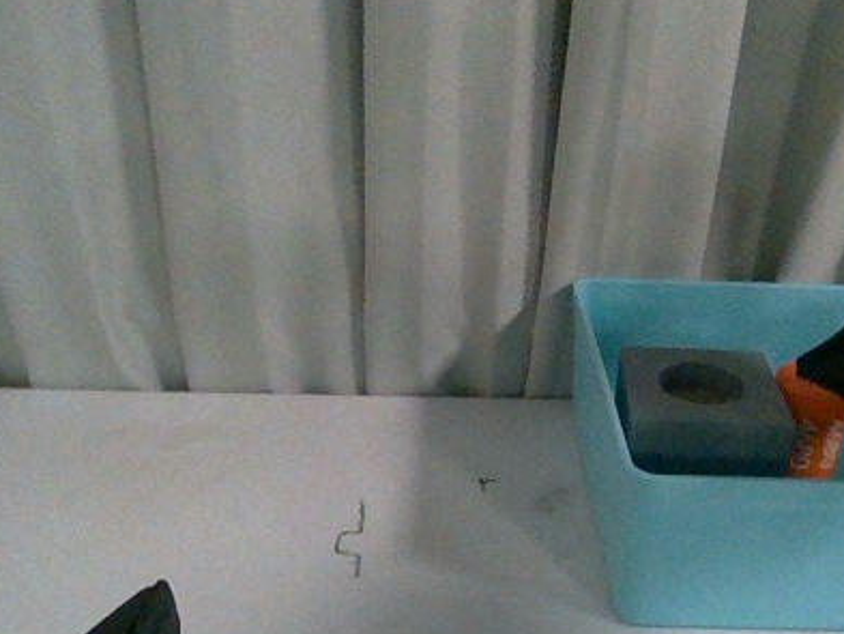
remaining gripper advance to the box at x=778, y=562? 254 millimetres
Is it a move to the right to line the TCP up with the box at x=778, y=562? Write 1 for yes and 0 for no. 1
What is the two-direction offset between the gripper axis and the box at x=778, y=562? 164 millimetres to the right, 207 millimetres down
